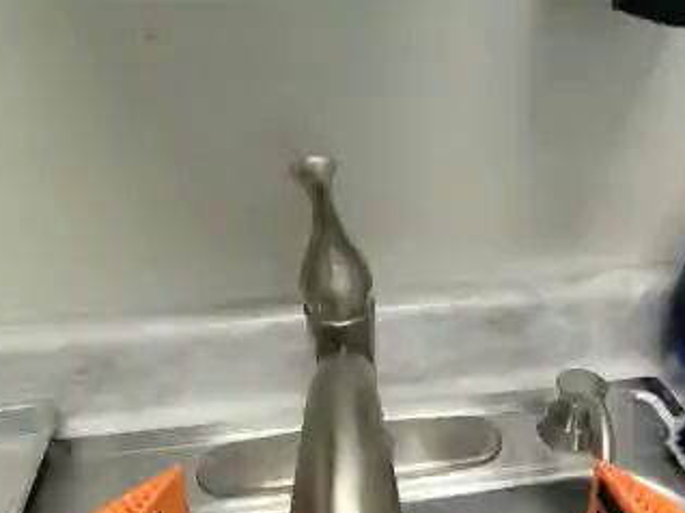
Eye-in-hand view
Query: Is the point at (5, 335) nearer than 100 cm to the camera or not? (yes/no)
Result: yes
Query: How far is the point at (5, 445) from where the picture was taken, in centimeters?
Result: 45.3
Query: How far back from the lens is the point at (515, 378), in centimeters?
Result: 48.7
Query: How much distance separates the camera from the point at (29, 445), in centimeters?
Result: 44.4
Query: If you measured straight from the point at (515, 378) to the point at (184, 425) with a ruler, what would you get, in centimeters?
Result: 32.0
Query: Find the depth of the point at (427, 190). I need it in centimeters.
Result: 42.5
